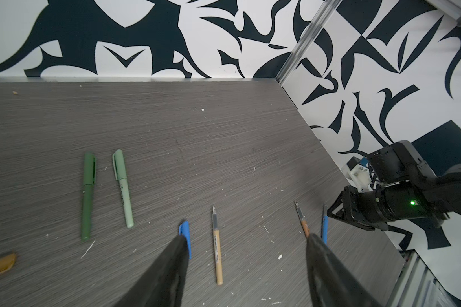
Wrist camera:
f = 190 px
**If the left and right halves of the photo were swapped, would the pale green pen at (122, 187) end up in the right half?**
Yes.

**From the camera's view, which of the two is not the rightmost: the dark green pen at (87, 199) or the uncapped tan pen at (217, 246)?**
The dark green pen.

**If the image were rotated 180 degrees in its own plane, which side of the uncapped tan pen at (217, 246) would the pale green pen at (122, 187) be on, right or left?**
Right.

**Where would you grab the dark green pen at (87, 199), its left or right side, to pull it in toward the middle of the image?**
Right.

